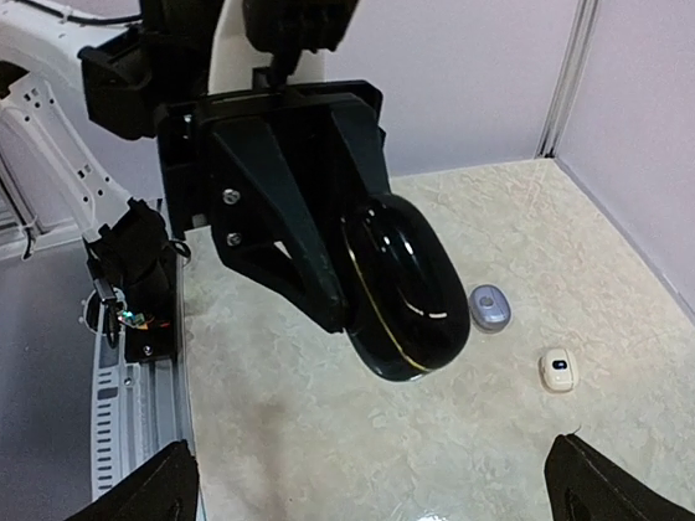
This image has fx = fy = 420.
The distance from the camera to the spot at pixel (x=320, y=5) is 0.121 m.
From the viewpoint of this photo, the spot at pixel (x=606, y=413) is 0.419 m away.
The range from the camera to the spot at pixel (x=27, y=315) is 0.508 m.
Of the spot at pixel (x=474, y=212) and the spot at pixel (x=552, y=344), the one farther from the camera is the spot at pixel (x=474, y=212).
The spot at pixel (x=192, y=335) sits 0.501 m from the camera.
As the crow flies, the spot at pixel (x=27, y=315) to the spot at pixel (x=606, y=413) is 0.799 m.
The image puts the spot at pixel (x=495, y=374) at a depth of 0.465 m.
